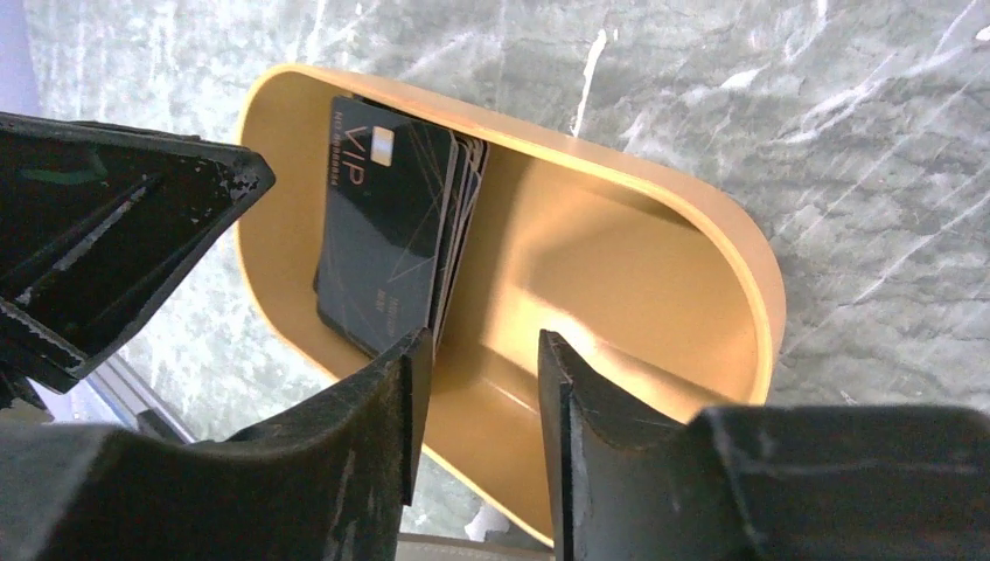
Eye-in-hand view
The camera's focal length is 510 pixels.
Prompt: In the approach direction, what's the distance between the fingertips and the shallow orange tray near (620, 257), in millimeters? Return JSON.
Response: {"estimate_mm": 21}

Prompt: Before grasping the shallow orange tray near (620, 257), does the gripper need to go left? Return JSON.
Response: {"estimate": false}

